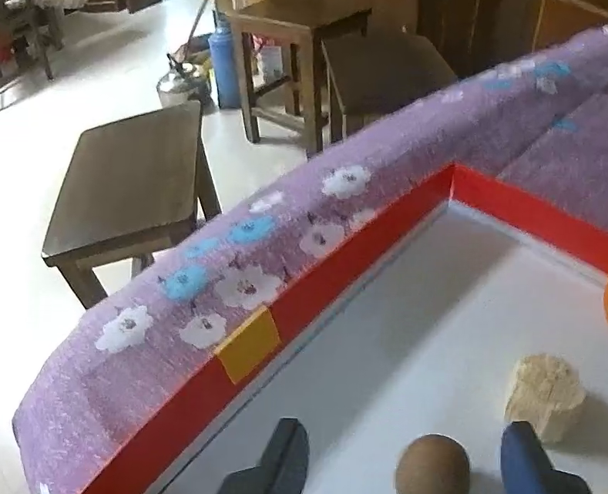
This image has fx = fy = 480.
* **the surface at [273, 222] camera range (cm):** 23.1
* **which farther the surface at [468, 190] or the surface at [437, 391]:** surface at [468, 190]
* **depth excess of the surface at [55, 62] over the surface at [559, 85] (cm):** 232.2
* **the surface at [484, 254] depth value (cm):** 20.9
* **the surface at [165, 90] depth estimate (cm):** 178.3
